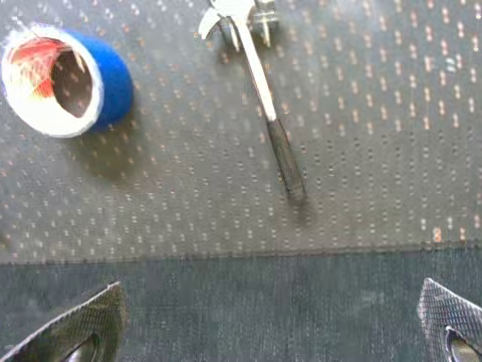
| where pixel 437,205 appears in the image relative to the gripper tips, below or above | above |
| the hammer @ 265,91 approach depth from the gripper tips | 23.2 cm |
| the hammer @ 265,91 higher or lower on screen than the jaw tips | higher |
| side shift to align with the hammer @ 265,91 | left by 1.1 cm |
